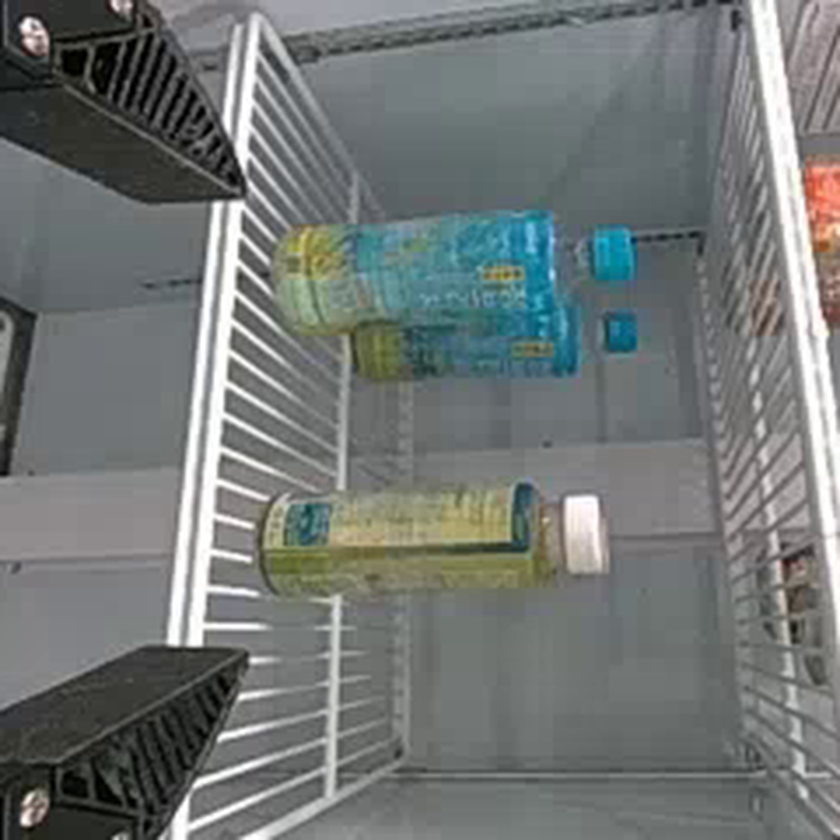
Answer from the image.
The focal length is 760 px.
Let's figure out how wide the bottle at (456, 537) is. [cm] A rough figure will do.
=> 5 cm
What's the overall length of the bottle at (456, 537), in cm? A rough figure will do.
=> 19 cm
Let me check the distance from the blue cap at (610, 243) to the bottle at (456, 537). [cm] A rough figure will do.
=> 19 cm
